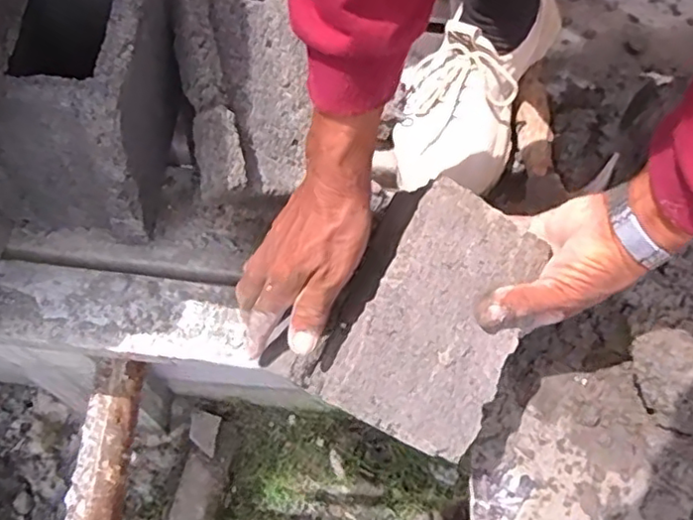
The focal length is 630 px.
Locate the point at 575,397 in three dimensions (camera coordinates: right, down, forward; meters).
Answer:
(0.206, 0.124, 0.575)

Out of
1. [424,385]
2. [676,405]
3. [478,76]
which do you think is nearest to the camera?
[424,385]

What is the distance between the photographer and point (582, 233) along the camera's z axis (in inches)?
18.11

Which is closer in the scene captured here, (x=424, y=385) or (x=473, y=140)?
(x=424, y=385)

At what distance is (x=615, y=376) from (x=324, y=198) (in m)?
0.34

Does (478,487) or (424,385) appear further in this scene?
(478,487)

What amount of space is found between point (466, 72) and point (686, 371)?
1.067 ft

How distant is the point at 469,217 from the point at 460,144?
0.548ft

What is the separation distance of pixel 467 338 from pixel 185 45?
0.34 m

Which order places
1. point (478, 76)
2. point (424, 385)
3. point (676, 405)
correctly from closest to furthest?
point (424, 385), point (676, 405), point (478, 76)

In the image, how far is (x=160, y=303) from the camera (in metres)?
0.57

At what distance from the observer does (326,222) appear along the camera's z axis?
0.43 meters

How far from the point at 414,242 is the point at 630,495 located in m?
0.30

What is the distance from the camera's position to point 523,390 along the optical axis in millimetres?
569

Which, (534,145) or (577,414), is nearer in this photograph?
(577,414)

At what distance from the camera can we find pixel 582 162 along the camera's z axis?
60.0 cm

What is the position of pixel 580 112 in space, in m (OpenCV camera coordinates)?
(0.224, -0.141, 0.614)

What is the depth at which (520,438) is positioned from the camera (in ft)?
1.82

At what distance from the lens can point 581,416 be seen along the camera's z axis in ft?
1.86

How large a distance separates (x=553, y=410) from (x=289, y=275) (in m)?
0.28

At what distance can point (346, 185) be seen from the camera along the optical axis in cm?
41.7

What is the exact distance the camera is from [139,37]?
463mm

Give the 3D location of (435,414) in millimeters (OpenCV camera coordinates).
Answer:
(64, 111, 454)
